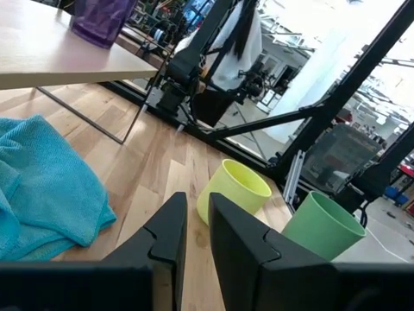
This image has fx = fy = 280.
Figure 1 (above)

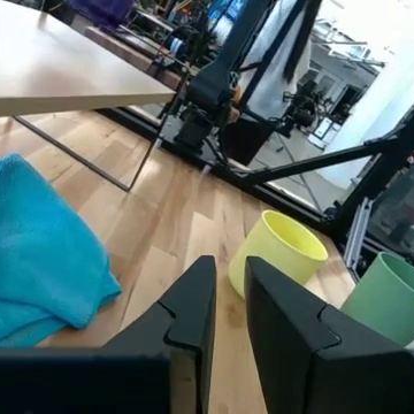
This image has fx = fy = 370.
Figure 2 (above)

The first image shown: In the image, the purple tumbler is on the left.
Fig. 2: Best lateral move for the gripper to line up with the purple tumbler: left.
